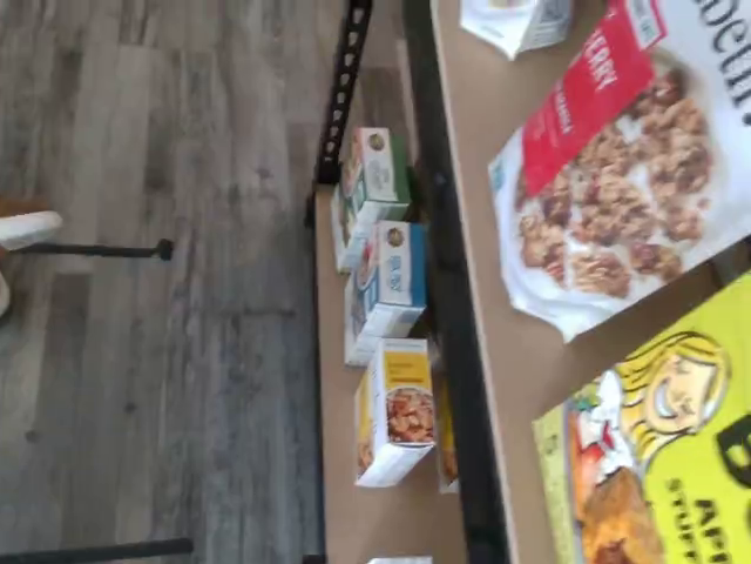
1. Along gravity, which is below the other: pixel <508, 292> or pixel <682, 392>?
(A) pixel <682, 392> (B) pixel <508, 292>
B
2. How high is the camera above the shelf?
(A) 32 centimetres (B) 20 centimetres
A
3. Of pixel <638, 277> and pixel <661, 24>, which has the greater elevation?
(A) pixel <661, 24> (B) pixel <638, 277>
A
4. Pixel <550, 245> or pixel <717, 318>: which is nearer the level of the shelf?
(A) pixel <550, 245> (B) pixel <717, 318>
A
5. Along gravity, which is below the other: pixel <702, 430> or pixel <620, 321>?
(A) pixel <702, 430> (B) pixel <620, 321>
B
